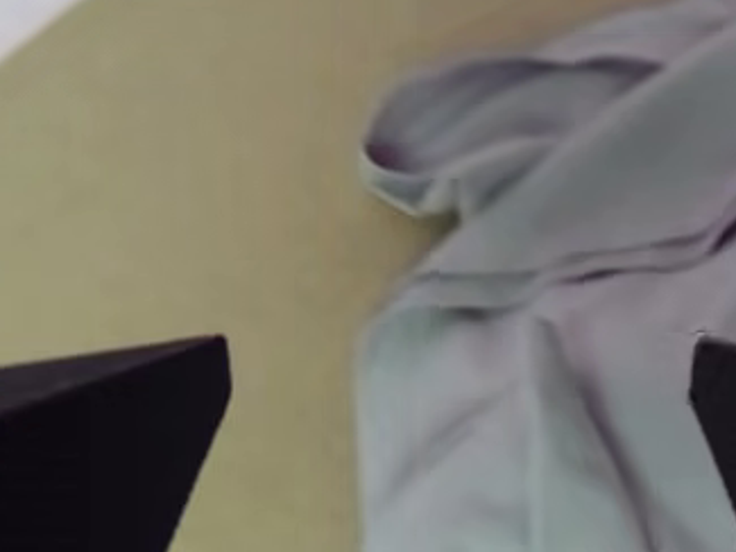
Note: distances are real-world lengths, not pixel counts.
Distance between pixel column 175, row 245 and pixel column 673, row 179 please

20.0 centimetres.

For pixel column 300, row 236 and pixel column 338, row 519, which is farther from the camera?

Pixel column 300, row 236.

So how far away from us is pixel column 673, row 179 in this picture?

24.5 centimetres.

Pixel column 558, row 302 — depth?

24.5 centimetres.

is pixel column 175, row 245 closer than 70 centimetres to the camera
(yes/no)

Yes.

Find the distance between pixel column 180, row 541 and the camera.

26.5 centimetres.

